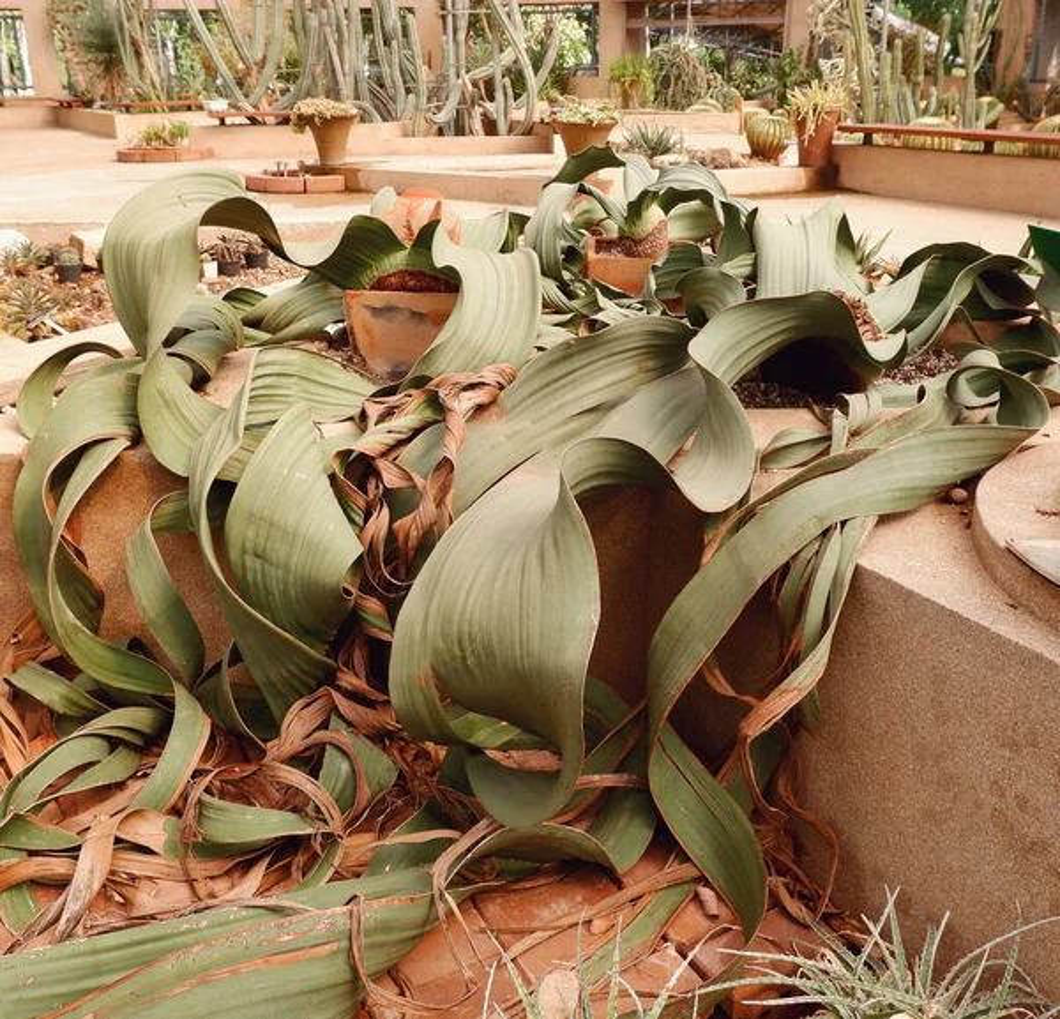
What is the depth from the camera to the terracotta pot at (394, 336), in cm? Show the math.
Opposite edges: (344, 305), (455, 305)
True span parallel to the image plane ≈ 15.8 cm
Span in pixels = 455 − 344 = 111 px
Focal length ≈ 1140 px
Depth = focal length × true span / span in pixels = 1140 × 15.8 / 111 = 162.3 cm
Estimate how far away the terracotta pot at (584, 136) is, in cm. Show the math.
Opposite edges: (553, 125), (614, 127)
True span parallel to the image plane ≈ 39.3 cm
Span in pixels = √((614 − 553)² + (127 − 125)²) = 61 px
Depth = focal length × true span / span in pixels = 1140 × 39.3 / 61 = 734.5 cm
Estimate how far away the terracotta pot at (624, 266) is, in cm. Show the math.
Opposite edges: (585, 248), (649, 274)
True span parallel to the image plane ≈ 11.7 cm
Span in pixels = √((649 − 585)² + (274 − 248)²) = 69 px
Depth = focal length × true span / span in pixels = 1140 × 11.7 / 69 = 193.3 cm
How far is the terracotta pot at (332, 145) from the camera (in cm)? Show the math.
Opposite edges: (333, 117), (333, 167)
True span parallel to the image plane ≈ 29.9 cm
Span in pixels = 167 − 117 = 50 px
Depth = focal length × true span / span in pixels = 1140 × 29.9 / 50 = 681.7 cm
